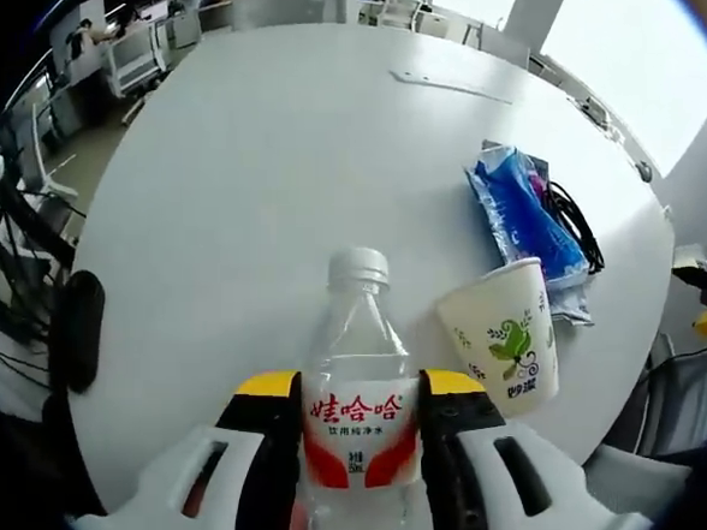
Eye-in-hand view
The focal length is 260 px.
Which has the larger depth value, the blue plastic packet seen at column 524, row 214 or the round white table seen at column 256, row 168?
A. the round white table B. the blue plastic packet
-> A
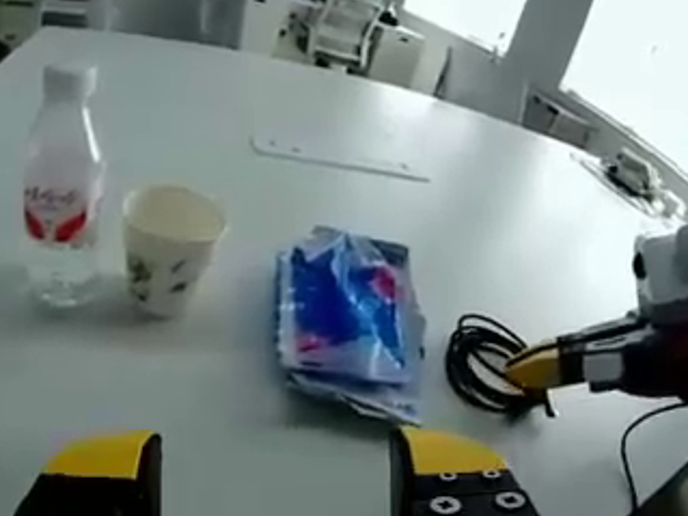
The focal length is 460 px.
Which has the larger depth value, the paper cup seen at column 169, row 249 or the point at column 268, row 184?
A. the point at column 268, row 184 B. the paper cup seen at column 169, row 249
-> A
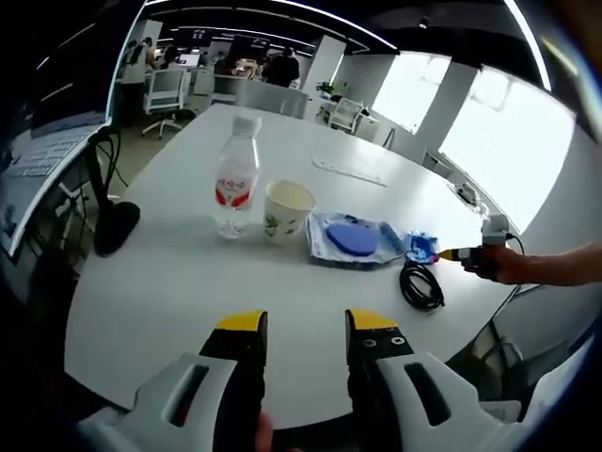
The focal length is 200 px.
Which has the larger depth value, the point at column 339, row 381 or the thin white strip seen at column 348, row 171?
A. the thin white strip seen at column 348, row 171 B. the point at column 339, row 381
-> A
